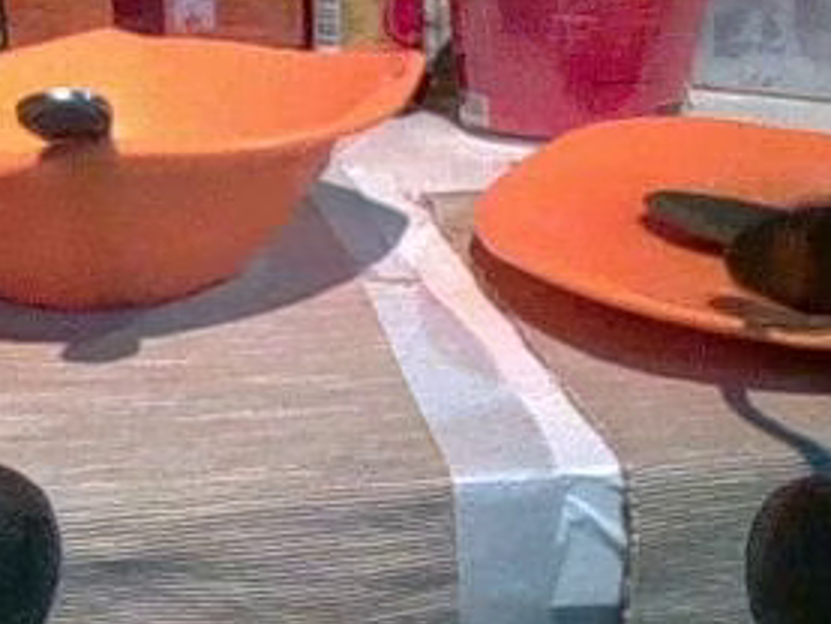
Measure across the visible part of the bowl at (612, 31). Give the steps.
Real size ≈ 10.1 cm
Endpoints: (456, 41), (699, 26)
Apparent size = √((699 − 456)² + (41 − 26)²) = 243 px
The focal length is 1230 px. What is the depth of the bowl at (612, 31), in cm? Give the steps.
Depth = focal length × real size ÷ apparent size = 1230 × 10.1 ÷ 243 = 51.1 cm
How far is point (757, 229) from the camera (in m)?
0.306
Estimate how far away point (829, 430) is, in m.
0.271
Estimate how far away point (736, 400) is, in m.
0.285
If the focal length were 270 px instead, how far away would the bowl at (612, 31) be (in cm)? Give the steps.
Depth = focal length × real size ÷ apparent size = 270 × 10.1 ÷ 243 = 11.2 cm
